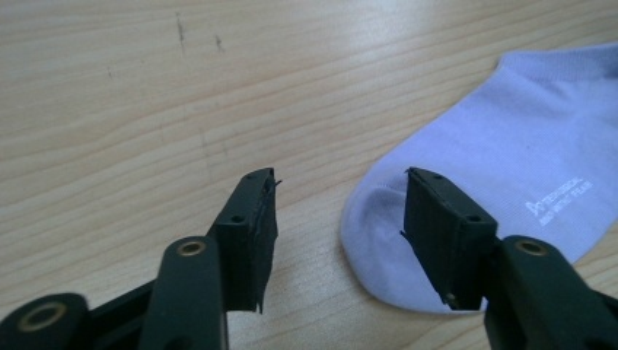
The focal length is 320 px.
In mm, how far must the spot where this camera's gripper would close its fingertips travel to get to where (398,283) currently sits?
41

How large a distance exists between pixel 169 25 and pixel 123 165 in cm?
10.0

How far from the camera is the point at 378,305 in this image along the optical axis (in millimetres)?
114

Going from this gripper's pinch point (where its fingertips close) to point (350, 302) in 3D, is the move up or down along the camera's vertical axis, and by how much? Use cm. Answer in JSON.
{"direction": "down", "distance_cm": 4.0}

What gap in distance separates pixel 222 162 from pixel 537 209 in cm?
13.5

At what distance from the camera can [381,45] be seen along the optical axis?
18.3 centimetres

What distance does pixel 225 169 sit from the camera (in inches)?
5.59

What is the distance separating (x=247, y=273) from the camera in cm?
7.2

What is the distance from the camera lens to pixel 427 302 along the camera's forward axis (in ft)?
0.369

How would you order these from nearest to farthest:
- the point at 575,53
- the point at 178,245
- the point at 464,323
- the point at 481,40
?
the point at 178,245, the point at 464,323, the point at 575,53, the point at 481,40

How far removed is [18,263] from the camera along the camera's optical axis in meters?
0.121

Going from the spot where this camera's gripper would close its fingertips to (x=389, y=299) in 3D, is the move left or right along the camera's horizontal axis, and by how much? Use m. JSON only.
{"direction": "right", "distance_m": 0.019}

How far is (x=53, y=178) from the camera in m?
0.140

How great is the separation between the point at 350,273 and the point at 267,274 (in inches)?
1.78

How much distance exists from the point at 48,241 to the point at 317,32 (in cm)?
16.9

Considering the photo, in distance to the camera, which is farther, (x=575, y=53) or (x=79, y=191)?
(x=575, y=53)

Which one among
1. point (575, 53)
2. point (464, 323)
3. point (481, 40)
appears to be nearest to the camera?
point (464, 323)

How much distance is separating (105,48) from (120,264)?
0.132m

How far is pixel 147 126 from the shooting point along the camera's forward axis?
0.154 metres

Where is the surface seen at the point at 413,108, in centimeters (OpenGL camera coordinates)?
(5.4, 3.3, -16.0)

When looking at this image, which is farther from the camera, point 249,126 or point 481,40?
point 481,40

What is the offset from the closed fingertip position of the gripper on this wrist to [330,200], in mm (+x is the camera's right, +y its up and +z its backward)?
(-1, -4, -22)

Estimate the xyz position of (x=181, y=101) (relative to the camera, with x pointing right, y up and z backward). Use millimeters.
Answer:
(-65, 38, -162)

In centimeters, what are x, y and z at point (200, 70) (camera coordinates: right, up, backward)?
(-5.9, 5.7, -17.3)

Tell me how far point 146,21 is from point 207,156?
0.373ft

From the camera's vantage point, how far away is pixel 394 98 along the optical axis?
163mm
